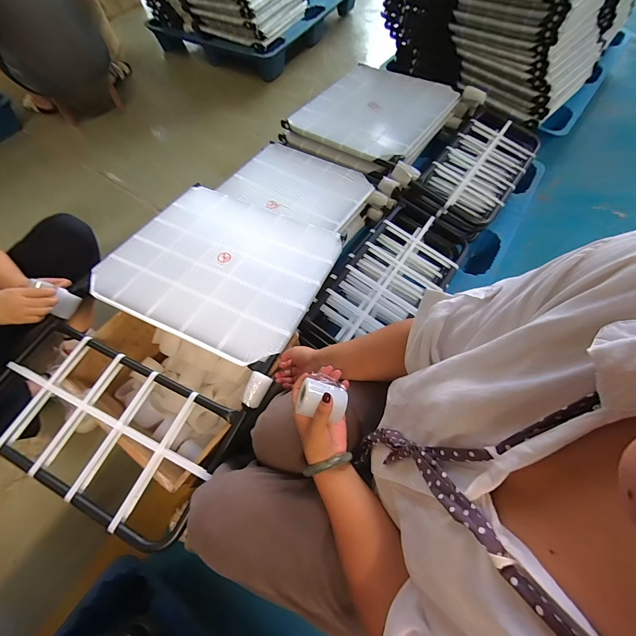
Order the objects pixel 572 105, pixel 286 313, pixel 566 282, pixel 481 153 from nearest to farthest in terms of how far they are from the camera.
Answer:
pixel 566 282, pixel 286 313, pixel 481 153, pixel 572 105

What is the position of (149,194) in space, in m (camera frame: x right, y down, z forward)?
(-0.814, -0.597, 1.480)

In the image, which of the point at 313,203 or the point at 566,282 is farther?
the point at 313,203

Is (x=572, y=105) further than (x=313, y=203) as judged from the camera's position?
Yes

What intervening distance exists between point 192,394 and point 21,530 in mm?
707

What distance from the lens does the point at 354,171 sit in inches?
40.04

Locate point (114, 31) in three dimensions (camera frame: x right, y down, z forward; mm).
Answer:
(-1218, -1711, 1831)

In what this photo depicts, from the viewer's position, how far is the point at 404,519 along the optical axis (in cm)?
34.4

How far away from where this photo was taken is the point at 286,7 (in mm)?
1818

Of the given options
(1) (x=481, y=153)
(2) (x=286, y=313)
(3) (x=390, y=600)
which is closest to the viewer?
(3) (x=390, y=600)

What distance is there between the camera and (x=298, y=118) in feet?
3.804

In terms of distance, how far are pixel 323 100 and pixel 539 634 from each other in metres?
1.430

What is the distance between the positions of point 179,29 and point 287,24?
0.660 m

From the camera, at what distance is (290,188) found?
3.344 ft

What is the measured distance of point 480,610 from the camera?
218 millimetres

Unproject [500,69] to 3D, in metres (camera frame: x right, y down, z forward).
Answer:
(0.782, -1.069, 1.316)

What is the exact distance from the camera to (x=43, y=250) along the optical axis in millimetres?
858

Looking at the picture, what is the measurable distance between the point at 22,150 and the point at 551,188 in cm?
275.8

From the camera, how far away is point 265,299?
0.745 metres

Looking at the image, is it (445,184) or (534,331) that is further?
(445,184)

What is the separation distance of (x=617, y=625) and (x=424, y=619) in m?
0.185

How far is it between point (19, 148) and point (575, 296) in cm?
252.6

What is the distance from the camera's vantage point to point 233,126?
1.641 metres
